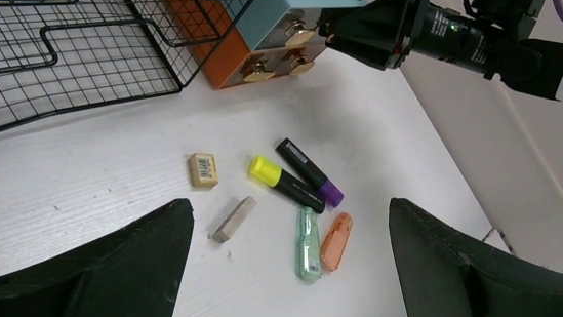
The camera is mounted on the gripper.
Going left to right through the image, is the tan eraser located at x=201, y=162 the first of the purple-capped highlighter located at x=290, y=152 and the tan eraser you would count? Yes
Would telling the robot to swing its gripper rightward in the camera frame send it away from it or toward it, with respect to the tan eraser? Away from it
